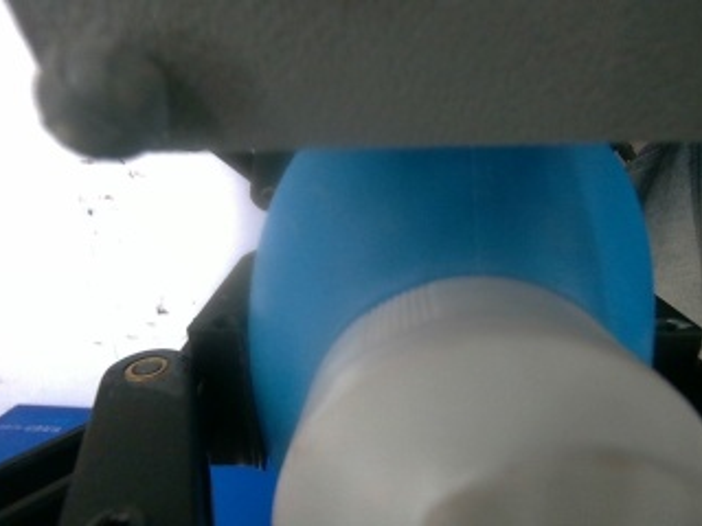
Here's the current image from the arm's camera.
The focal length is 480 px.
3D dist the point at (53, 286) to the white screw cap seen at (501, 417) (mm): 352
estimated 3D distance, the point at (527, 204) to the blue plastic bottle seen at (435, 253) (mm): 17
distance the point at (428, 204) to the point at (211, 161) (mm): 235
